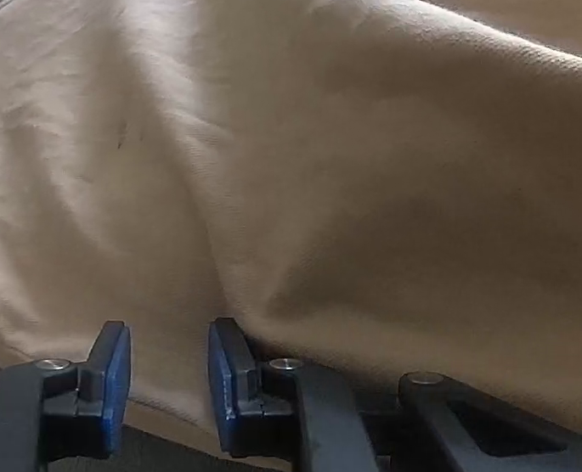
### Camera-to-point at (337, 404) range?
roughly 8.4 cm

### Please report the distance between the lens and the point at (235, 412).
roughly 9.2 cm

### Need depth of the point at (515, 274) from the camera.
roughly 9.6 cm

### Range to the point at (375, 220)?
roughly 10.7 cm

